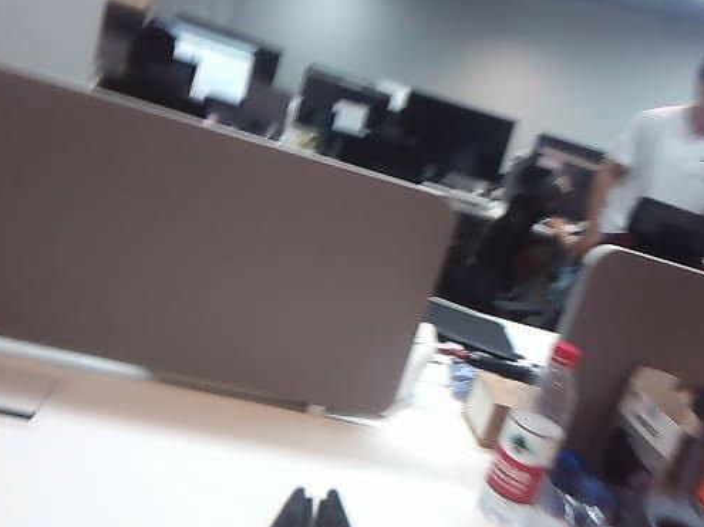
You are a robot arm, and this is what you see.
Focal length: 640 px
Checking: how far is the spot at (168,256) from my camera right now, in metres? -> 0.790 m.
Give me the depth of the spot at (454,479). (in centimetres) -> 84.2 cm.
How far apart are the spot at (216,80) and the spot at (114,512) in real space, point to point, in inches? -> 147.0 in.
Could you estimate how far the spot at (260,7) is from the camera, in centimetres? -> 545.0 cm.
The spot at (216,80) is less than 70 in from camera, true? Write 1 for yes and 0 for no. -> 0
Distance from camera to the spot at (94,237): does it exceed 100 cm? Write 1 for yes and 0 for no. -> 0
